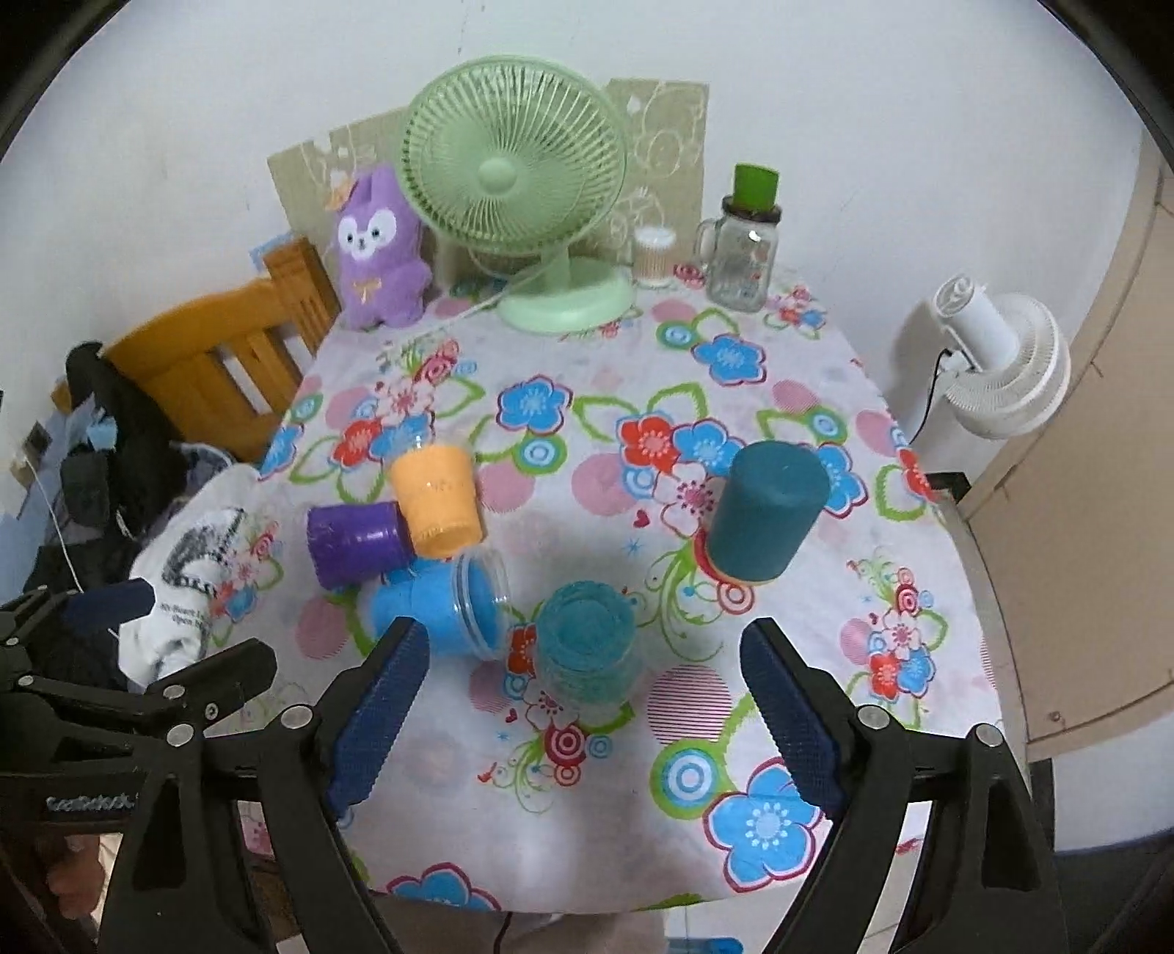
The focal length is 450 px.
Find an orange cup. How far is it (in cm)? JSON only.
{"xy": [436, 500], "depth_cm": 31.5}
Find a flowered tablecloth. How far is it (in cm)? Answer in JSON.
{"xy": [587, 821], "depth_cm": 23.6}
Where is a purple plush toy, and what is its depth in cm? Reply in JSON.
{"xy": [378, 249], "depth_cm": 45.8}
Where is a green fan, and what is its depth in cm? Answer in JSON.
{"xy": [513, 191], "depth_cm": 32.2}
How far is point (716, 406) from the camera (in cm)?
42.3
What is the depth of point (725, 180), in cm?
48.3
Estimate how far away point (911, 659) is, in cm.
27.0
